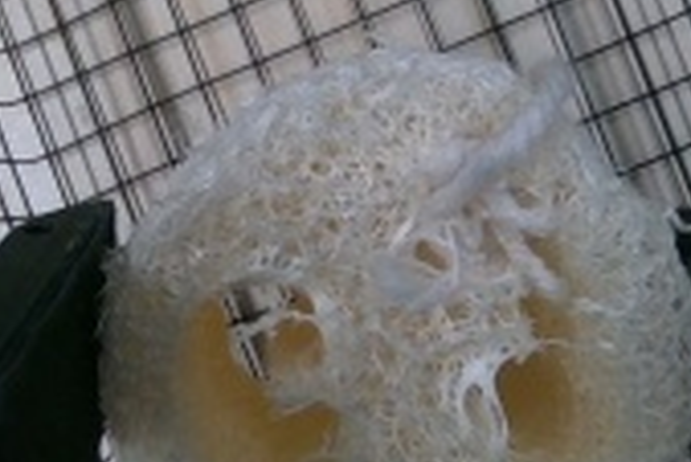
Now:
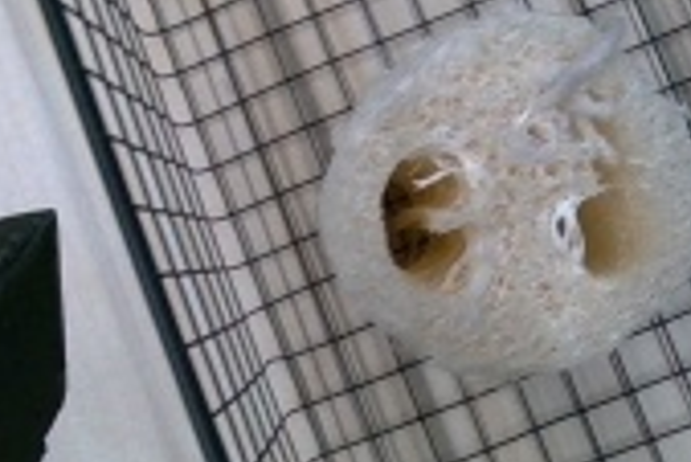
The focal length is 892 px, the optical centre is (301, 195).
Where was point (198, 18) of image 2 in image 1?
[49, 33]
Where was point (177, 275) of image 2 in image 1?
hidden
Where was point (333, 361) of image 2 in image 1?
hidden
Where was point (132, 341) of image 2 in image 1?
out of view
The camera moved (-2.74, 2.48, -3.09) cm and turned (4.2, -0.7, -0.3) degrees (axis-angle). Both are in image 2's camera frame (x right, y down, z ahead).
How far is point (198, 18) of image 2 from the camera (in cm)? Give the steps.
Match in image 1: (49, 33)
Lens distortion: small
Without the rotation = (49, 33) rotated by (-4.2, 0.7, 0.3) degrees = (64, 99)
Shift in x = 64 - 198 = -134 px
Pixels from centre = 64 - 301 = -237 px
Depth = (focal length × move right - pixels from centre × move ahead) / shift = (892 × (-2.74) - (-237) × (-3.09)) / (-134) = (-2444.08 - 732.33) / (-134) = -3176.41 / (-134) = 23.7 cm
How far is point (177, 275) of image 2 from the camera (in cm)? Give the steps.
Match in image 1: hidden, so can't triangulate
Estimated depth ≈ 23.2 cm
